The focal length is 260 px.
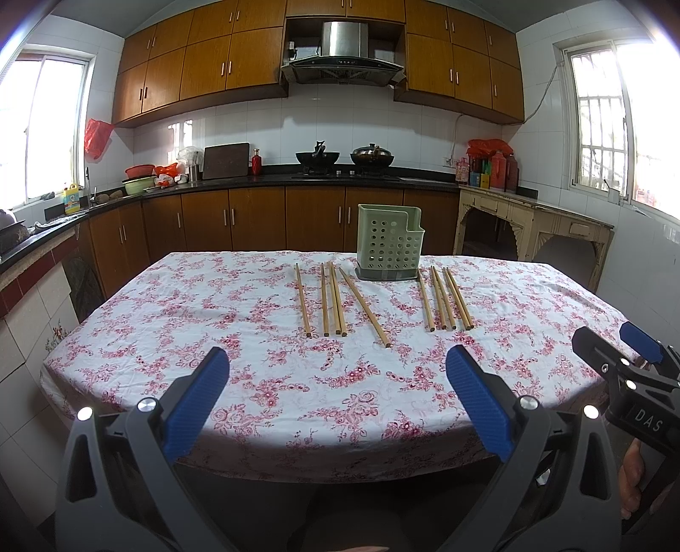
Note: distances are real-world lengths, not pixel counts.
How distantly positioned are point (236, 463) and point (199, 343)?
0.564ft

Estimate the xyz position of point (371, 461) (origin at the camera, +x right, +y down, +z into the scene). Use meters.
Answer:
(0.032, 0.188, 0.216)

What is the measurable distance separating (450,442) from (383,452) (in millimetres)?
75

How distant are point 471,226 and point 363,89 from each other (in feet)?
4.674

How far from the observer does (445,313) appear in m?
0.414

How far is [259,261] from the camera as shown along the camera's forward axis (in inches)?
23.53

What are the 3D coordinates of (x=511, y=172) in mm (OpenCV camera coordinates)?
(1457, -893, 1736)

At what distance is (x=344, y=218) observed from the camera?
1.654 meters

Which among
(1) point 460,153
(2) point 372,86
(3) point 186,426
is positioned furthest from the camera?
(1) point 460,153

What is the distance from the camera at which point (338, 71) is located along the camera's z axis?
1458mm

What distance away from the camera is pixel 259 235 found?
166.6 cm

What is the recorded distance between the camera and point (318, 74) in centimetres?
152.6

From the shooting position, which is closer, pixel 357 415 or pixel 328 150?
pixel 357 415

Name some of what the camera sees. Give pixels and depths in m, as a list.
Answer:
- tabletop (255, 381): 0.265 m
- green holder (389, 244): 0.497 m

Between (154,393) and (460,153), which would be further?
(460,153)

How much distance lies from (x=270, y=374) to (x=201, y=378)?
207mm

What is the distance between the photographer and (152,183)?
1755 mm

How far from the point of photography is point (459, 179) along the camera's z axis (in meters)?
2.027
